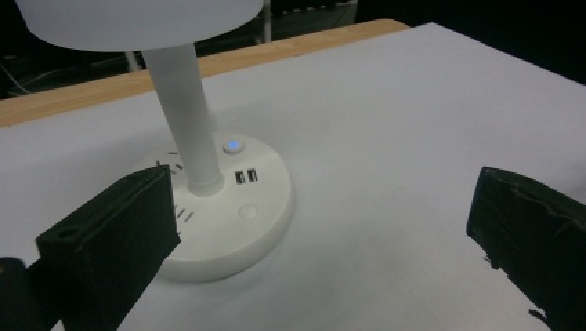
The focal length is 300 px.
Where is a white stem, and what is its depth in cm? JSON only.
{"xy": [172, 62], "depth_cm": 13.4}
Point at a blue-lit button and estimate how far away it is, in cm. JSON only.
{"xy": [232, 148], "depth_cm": 22.6}
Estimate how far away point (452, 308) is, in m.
0.180
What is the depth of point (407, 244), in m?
0.209
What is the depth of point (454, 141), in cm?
29.0
